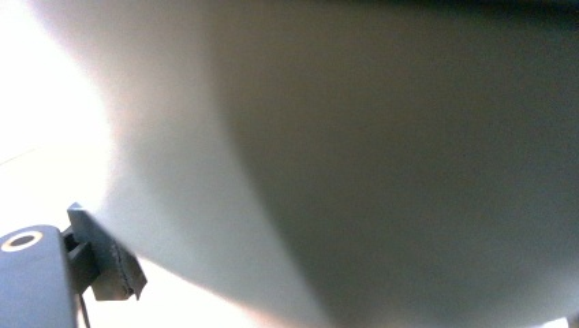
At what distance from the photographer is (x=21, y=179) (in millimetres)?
196

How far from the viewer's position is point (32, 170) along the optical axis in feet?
0.669

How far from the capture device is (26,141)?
0.218m

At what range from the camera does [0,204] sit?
0.582ft
